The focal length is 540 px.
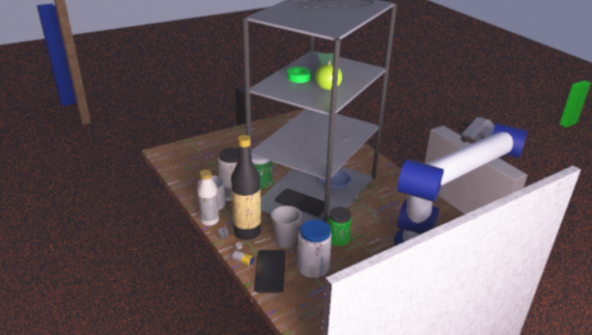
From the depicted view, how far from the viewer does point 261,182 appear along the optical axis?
1.689 metres

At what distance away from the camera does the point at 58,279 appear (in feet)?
8.652

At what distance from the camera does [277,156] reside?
1.506 meters

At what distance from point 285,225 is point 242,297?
1.237 meters

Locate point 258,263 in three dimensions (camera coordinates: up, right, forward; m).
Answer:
(-0.248, -0.097, 1.416)

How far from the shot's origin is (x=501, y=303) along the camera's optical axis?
138.5 cm

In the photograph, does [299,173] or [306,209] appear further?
[299,173]

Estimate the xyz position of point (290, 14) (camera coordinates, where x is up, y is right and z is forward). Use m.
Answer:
(0.375, -0.014, 1.349)

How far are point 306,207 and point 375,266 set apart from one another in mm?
652

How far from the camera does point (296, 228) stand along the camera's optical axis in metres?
1.446

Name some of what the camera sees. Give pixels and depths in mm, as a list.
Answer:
- jar (340,225): 1443 mm
- bottle (245,194): 1420 mm
- cup (286,231): 1437 mm

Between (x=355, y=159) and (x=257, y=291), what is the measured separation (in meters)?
0.697

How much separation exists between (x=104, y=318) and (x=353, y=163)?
54.08 inches

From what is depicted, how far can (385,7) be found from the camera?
1.434 m

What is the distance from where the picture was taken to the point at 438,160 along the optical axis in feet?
4.357

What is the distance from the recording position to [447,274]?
3.748ft

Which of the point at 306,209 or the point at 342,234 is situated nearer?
the point at 342,234
